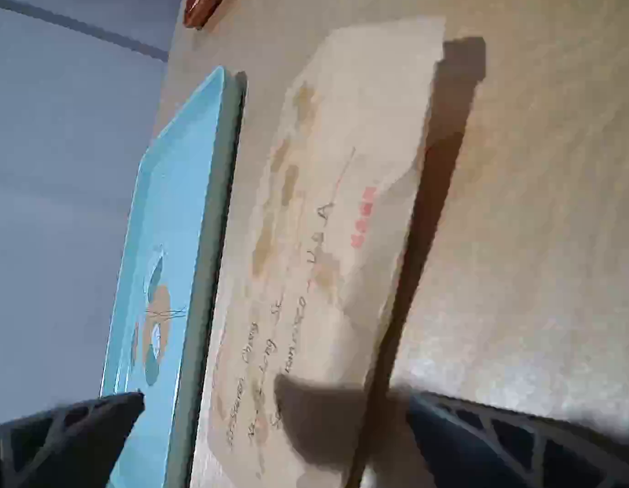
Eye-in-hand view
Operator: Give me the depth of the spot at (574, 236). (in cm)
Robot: 9.7
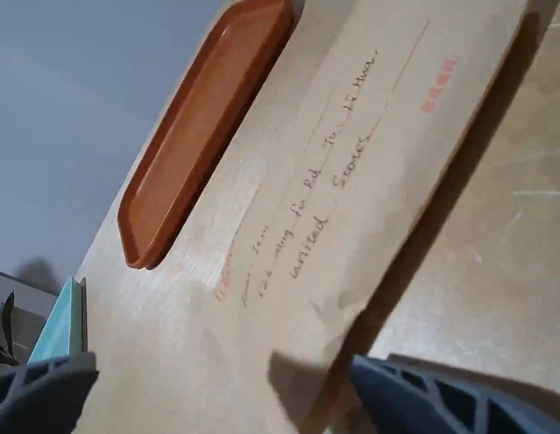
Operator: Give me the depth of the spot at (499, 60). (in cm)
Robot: 12.9
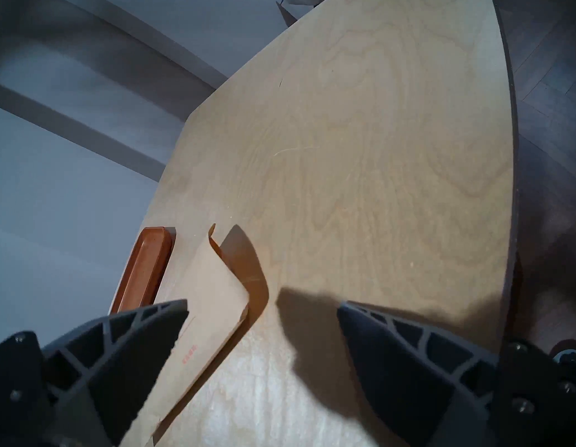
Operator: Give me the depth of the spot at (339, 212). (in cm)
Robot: 14.6
